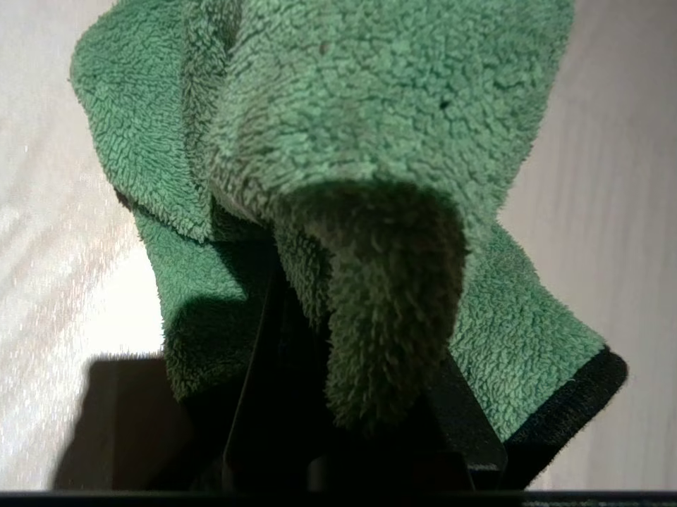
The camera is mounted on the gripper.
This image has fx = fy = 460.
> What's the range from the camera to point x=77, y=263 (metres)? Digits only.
0.116
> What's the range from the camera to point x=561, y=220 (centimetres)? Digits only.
16.8
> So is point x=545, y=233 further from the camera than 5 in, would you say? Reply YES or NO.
YES
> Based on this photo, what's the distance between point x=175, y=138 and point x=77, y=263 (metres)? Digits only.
0.043
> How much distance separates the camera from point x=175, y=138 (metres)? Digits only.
0.120
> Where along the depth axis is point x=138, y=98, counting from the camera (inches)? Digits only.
4.6
